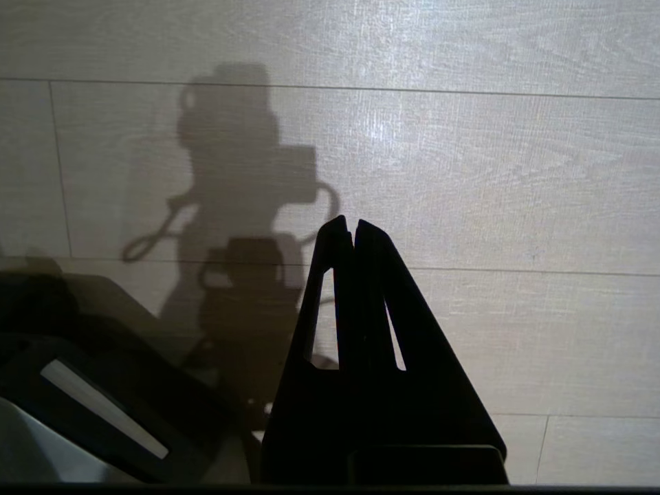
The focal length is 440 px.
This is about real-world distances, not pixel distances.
What's the as-the-crow-flies distance from the spot at pixel (x=212, y=414) to the spot at pixel (x=237, y=432)? About 1.9 inches
So how far away from us is the spot at pixel (x=28, y=341) in this picture? About 12.9 inches
Camera distance of the spot at pixel (x=245, y=397)? About 22.3 inches
Depth estimate for the spot at pixel (x=448, y=258), please. About 20.6 inches
Depth estimate for the spot at pixel (x=237, y=432), please. About 22.5 inches
Find the depth of the spot at pixel (x=212, y=414). About 21.6 inches
distance camera the spot at pixel (x=155, y=315) About 21.0 inches
